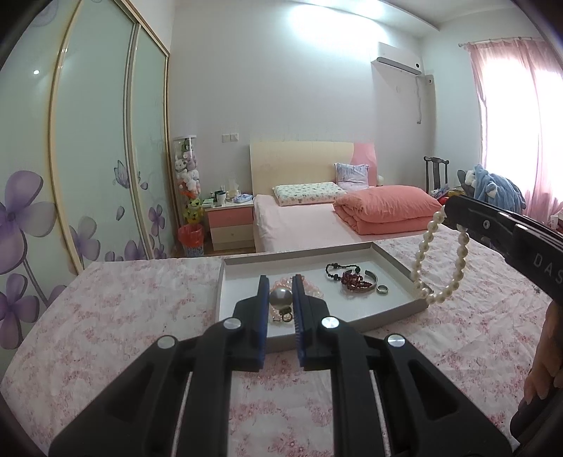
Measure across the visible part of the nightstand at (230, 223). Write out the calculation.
Physical size: about 47.6 cm
Opposite edges: (228, 202), (234, 249)
Size in pixels = sqrt((234 - 228)^2 + (249 - 202)^2) = 47 px
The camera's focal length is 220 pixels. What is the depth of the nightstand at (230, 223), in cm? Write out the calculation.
Depth = focal length * physical size / size in pixels = 220 * 47.6 / 47 = 222.8 cm
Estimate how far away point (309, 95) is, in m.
2.068
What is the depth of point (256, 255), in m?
0.419
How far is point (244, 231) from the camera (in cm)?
209.6
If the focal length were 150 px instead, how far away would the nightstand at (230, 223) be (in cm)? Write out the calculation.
Depth = focal length * physical size / size in pixels = 150 * 47.6 / 47 = 151.9 cm
